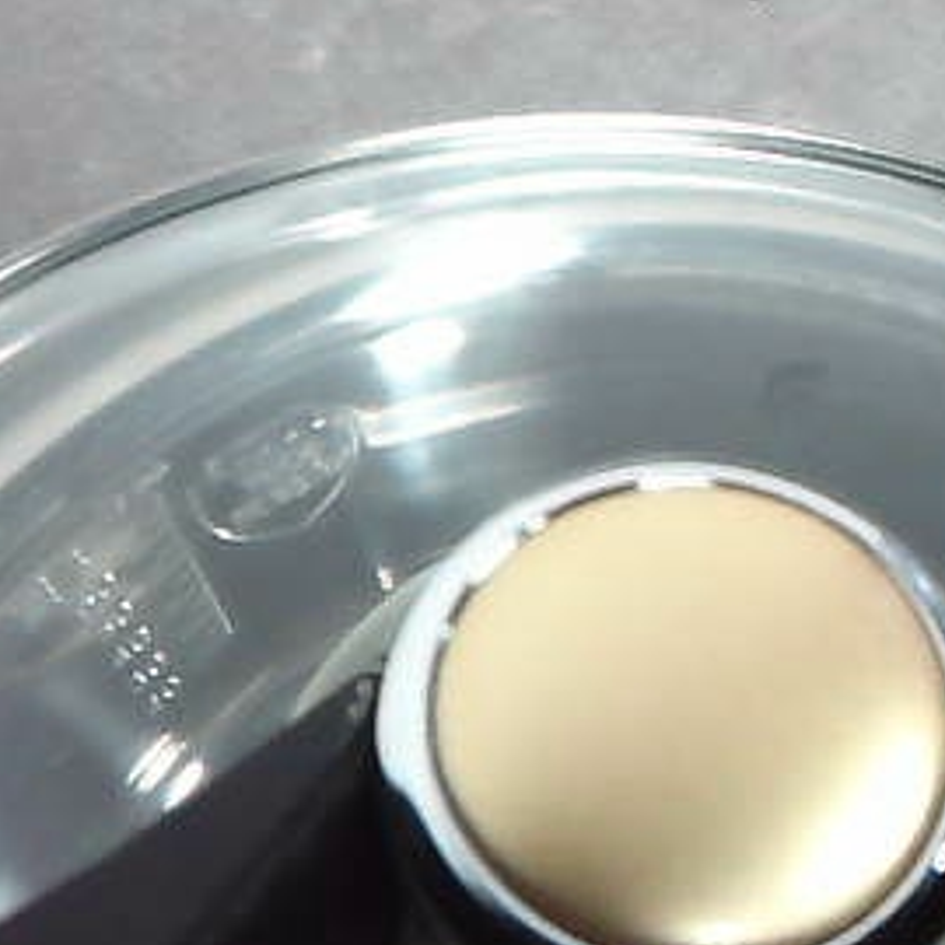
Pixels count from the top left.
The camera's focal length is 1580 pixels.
### With focus locked on the lid at [68, 540], does the tan knob at [698, 729] sit in front of the focus or behind the focus?
(a) behind the focus (b) in front of the focus
(b)

### Would a student be correct in claiming the camera is closer to the lid at [68, 540] than to the tan knob at [698, 729]?
(a) yes (b) no
(b)

### Tallying items from right to left across the image, does the lid at [68, 540] get tallied before the tan knob at [698, 729]?
(a) no (b) yes
(a)

### From the camera, which is not to the right of the other, the lid at [68, 540] or the tan knob at [698, 729]?
(a) the lid (b) the tan knob
(a)

